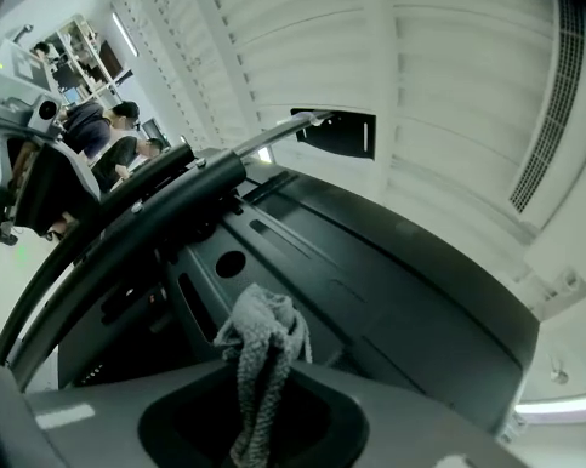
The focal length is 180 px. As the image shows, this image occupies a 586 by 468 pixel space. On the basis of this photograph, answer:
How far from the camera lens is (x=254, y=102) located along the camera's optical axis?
2163 mm

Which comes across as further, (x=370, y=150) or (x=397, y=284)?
(x=370, y=150)

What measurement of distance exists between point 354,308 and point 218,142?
432.6cm

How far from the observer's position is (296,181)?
0.42 meters

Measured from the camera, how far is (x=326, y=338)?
0.355 ft

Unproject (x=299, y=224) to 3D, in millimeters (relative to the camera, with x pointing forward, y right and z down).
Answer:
(303, 10, -15)

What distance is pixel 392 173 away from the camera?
1.53m

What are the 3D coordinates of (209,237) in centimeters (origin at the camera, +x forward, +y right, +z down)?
(18.6, -9.0, 0.2)

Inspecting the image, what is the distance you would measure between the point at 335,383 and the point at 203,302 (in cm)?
11.8

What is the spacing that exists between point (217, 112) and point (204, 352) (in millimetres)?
3822

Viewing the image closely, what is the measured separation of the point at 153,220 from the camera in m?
0.16

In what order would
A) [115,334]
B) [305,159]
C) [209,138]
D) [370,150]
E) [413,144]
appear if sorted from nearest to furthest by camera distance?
[115,334] < [370,150] < [413,144] < [305,159] < [209,138]

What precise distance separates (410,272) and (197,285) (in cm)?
25.7

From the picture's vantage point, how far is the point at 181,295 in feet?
0.45

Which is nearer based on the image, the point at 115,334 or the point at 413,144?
the point at 115,334

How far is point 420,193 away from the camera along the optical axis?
1.43 metres

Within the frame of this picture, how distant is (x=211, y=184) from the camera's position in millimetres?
198

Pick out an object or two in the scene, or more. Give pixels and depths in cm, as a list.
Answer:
- cloth [262, 360]: 7.2 cm
